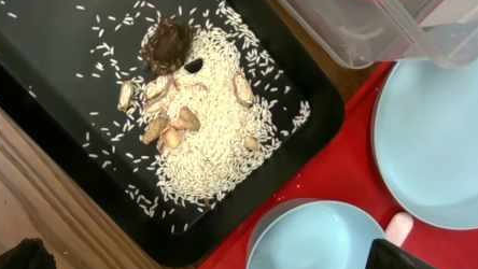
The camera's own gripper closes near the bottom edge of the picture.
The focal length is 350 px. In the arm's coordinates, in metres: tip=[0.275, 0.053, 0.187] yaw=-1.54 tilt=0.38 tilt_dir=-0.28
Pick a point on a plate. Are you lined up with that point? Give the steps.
Plate: pixel (464, 122)
Where the gripper would land: (180, 153)
Error right in the picture ≈ 0.258 m
Error up in the picture ≈ 0.027 m
Picture right, in the arm's axes = (cos(yaw), sin(yaw)) = (cos(-1.54), sin(-1.54)) = (0.031, -1.000)
Picture up, in the arm's axes = (-sin(yaw), cos(yaw)) = (1.000, 0.031)
Move = error right · picture right + error up · picture up = 0.258 · (0.031, -1.000) + 0.027 · (1.000, 0.031) = (0.035, -0.257) m
New position = tip + move = (0.275, 0.053) + (0.035, -0.257) = (0.310, -0.204) m
Distance to move = √(0.035² + (-0.257)²) = 0.259 m
Lined up (within 0.02 m)? 0.259 ≥ 0.02, so no
